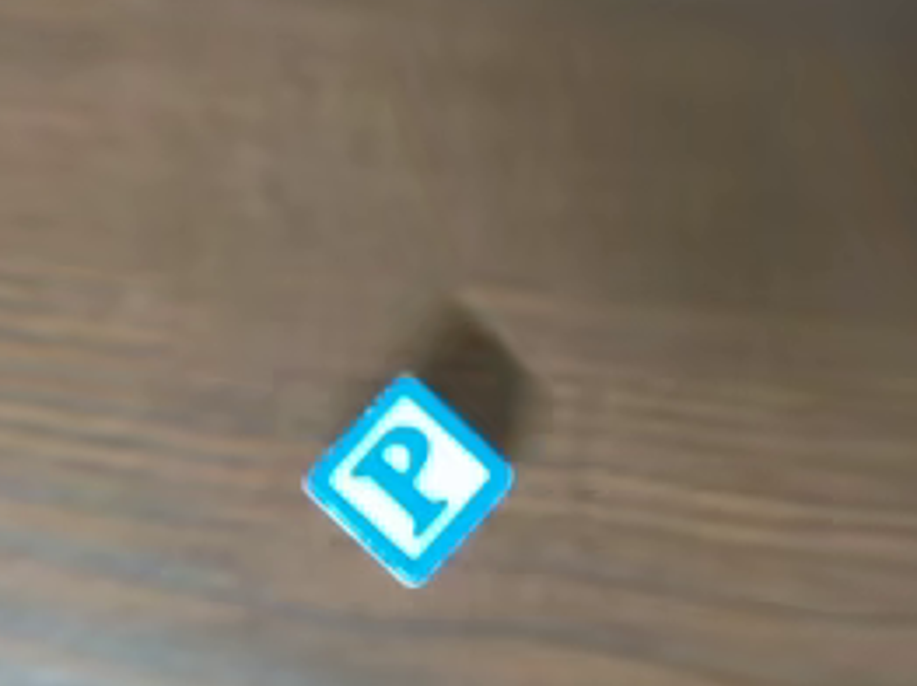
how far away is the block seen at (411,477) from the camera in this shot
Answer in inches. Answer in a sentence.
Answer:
The camera is 8.6 in from the block seen at (411,477).
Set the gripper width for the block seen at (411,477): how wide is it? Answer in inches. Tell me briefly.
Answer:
Roughly 1.2 in.
